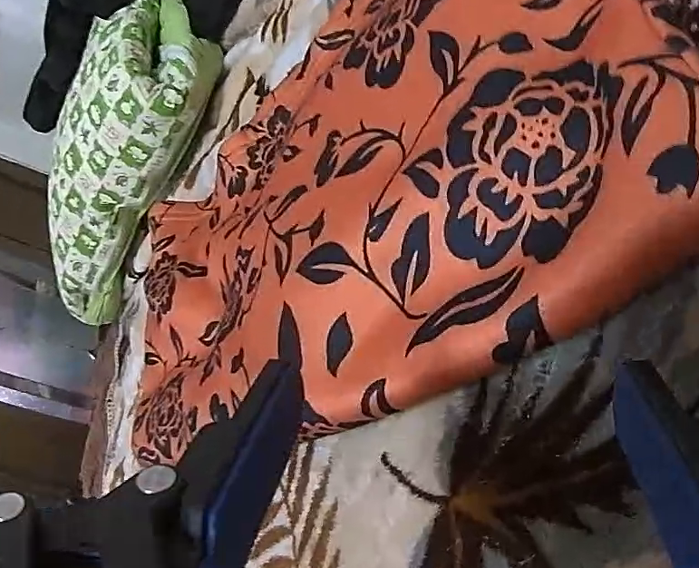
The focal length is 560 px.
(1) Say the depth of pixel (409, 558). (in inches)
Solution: roughly 7.5 in
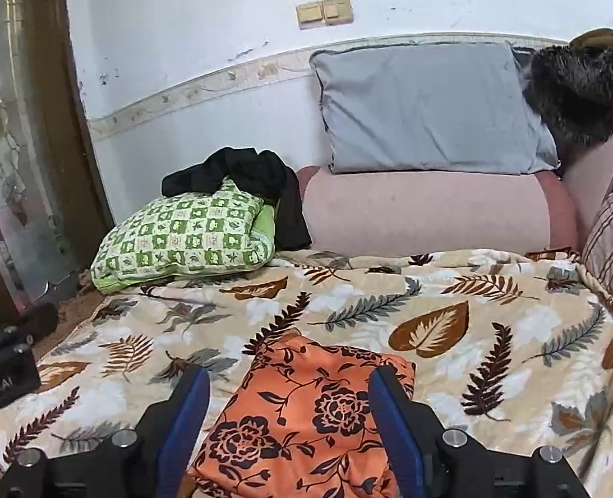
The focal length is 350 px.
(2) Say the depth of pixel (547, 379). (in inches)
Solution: roughly 15.5 in
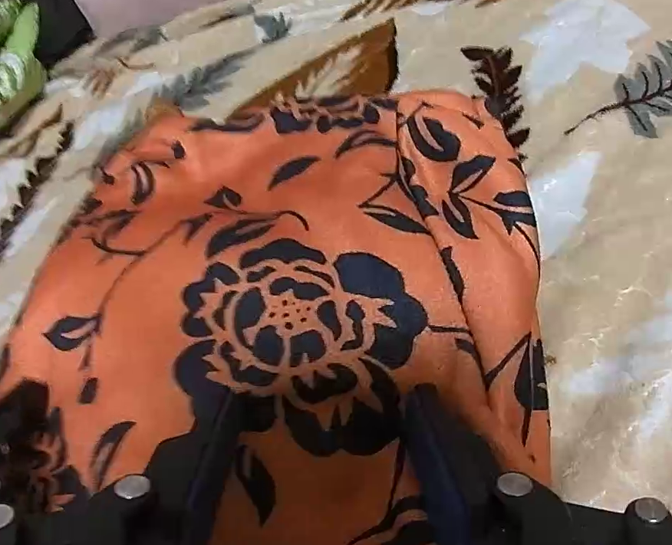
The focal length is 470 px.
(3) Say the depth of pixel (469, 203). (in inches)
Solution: roughly 6.2 in
